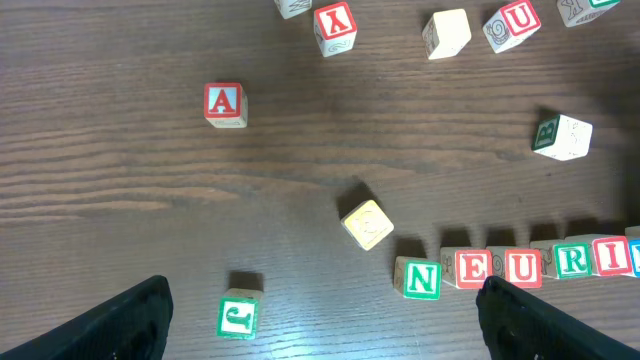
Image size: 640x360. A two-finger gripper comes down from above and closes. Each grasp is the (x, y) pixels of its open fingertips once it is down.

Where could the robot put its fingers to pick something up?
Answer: [[339, 242], [387, 205]]

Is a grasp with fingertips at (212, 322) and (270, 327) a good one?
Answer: Yes

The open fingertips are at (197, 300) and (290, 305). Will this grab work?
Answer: Yes

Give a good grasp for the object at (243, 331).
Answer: [[212, 308], [275, 310]]

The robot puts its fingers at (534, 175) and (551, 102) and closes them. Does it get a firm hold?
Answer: Yes

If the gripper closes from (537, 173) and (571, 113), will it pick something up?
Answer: Yes

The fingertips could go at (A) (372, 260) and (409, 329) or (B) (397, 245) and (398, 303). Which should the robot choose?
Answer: B

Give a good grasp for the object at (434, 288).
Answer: [[410, 230], [416, 319]]

